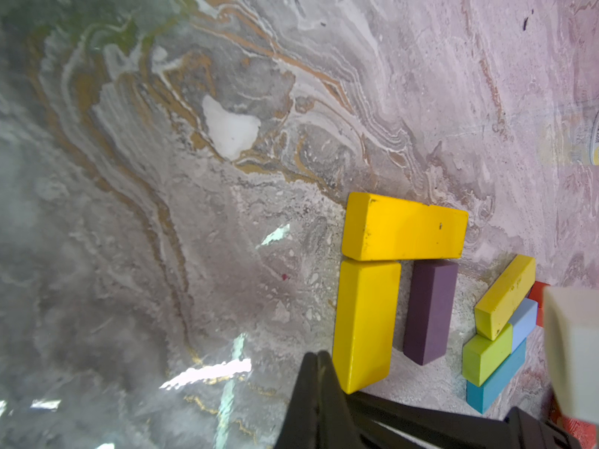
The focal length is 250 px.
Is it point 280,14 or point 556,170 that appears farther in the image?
point 556,170

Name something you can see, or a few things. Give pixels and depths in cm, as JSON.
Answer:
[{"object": "purple block", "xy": [429, 311], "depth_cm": 15.0}, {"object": "green block", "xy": [485, 358], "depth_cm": 20.1}, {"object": "long yellow block", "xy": [403, 227], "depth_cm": 12.6}, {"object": "pale yellow block", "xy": [505, 301], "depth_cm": 20.9}, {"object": "teal block", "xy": [497, 379], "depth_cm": 22.1}, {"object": "short yellow block", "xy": [365, 323], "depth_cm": 12.3}]

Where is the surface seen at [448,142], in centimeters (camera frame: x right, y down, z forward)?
(9.9, -5.1, 16.0)

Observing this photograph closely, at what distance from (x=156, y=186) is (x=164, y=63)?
0.036 metres

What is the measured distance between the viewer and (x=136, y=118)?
0.265 ft

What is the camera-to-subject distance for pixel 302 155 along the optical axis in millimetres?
110

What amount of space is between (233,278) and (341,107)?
0.086 meters

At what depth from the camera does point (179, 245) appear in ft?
0.301

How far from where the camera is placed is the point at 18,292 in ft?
0.244

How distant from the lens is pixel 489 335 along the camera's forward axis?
206mm

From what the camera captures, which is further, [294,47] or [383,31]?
[383,31]

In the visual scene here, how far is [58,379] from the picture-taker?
8.1 centimetres

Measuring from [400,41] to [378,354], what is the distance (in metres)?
0.154

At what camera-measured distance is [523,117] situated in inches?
8.24

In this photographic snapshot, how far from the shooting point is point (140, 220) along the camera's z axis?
0.085 metres

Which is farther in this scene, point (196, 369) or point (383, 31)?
point (383, 31)

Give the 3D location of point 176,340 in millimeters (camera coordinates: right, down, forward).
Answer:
(-44, 40, 96)

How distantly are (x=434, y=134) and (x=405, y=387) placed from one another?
16.2 cm
